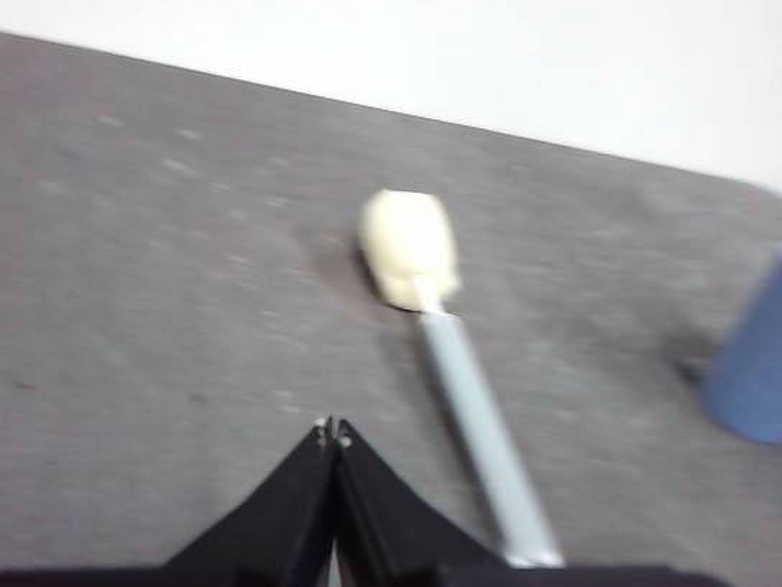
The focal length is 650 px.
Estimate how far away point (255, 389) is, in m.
0.32
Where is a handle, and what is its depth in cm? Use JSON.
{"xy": [531, 543], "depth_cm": 27.0}
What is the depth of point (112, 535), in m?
0.23
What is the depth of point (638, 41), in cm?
81.7
